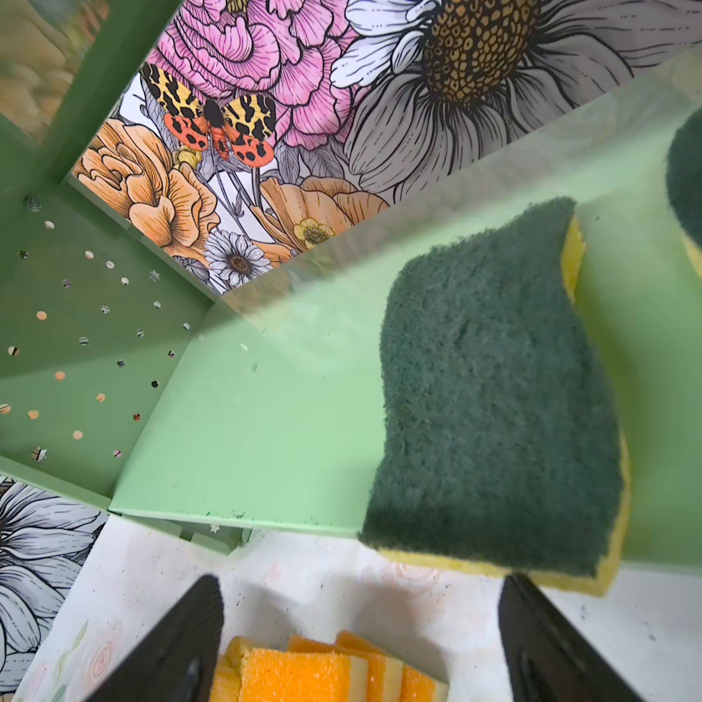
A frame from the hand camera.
If the gripper had to move its fingertip point to the dark-green-topped sponge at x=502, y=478, what x, y, z displacement in cm along the camera axes (x right, y down, z forward) would that be?
(3.6, -2.6, 0.2)
